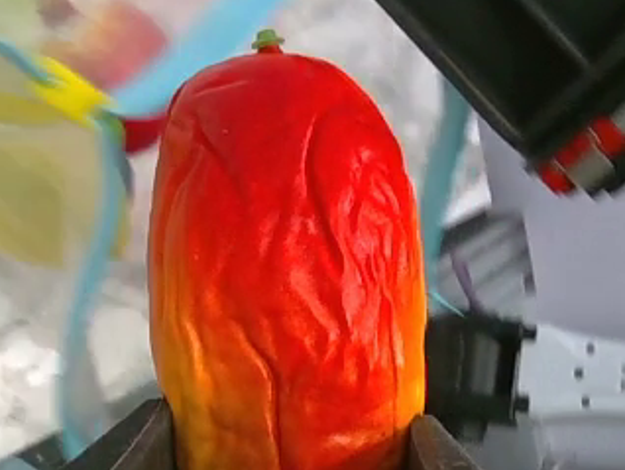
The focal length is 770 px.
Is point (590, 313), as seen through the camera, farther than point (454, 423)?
Yes

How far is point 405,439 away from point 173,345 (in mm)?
44

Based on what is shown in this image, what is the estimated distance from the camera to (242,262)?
0.134 metres

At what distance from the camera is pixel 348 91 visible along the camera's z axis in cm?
15.1

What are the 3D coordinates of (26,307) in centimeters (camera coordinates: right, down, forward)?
(-15.1, 3.9, 40.5)

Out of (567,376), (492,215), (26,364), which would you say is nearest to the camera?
(26,364)

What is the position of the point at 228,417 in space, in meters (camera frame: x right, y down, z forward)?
(-0.015, 0.032, 0.131)

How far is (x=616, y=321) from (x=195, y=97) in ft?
2.404

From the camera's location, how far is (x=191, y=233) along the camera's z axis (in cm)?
13.8

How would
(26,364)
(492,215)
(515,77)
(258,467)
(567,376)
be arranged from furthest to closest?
(492,215) > (567,376) > (26,364) > (515,77) > (258,467)

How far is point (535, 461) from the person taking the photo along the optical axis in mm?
823

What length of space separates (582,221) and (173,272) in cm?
71.0

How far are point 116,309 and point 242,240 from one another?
0.330m

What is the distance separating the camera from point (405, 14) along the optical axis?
19.6cm

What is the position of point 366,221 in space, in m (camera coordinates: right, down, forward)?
(0.010, -0.002, 0.140)

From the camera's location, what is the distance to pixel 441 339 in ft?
1.691

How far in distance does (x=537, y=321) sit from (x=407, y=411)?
2.471ft

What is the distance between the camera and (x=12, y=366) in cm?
39.6

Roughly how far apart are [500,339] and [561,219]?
340 millimetres

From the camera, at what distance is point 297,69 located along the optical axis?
0.149 metres

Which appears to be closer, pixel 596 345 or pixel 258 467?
pixel 258 467

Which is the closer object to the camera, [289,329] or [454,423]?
[289,329]

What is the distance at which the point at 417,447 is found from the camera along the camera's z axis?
0.118 metres
